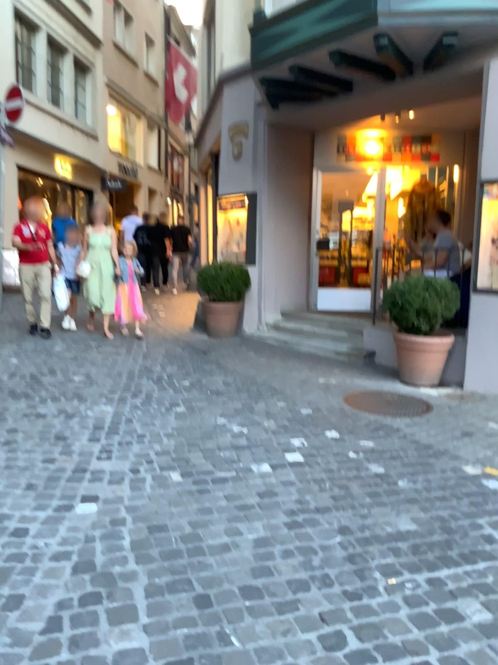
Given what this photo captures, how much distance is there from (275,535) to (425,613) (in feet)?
2.32

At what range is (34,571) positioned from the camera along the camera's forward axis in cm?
209

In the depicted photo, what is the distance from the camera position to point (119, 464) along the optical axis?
3.12m

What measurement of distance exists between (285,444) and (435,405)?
1.64m

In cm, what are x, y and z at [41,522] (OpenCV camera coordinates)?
(-92, 88, 245)

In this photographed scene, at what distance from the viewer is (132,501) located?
2.68 metres

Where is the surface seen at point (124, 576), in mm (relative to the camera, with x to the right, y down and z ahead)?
(-465, 945, 2064)

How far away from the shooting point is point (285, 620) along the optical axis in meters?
1.83

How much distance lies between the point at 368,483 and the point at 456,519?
0.51 m

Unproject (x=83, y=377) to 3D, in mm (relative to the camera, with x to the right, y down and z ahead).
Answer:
(-1386, 432, 4609)

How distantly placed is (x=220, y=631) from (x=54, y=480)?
1.48 meters

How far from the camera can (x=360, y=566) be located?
2223mm

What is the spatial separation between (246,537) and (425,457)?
59.0 inches

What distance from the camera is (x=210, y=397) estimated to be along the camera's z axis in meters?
4.40

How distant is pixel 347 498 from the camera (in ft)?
9.23

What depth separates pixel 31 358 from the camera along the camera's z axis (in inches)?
193

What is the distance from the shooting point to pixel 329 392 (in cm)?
463

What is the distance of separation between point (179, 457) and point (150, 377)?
160 centimetres
